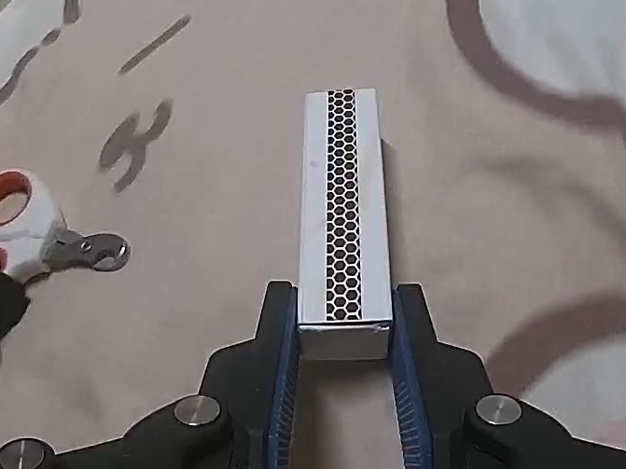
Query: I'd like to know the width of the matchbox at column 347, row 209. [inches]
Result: 0.7
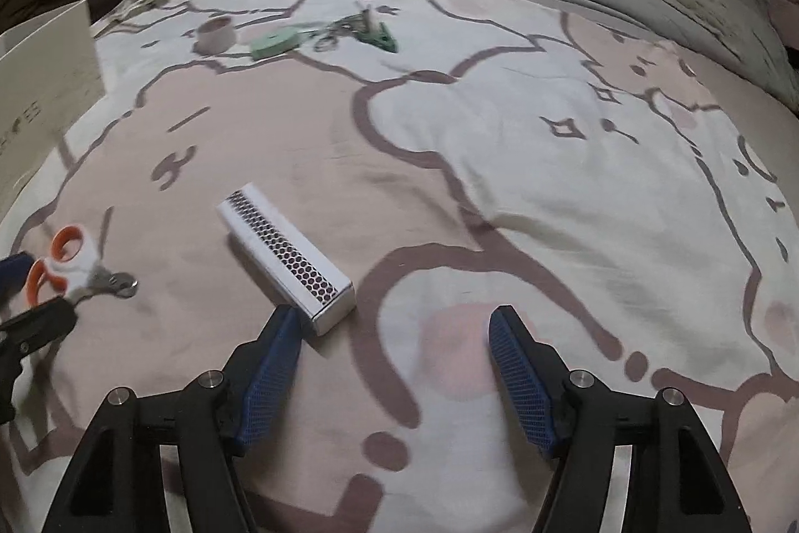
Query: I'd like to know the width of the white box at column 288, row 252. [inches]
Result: 0.8
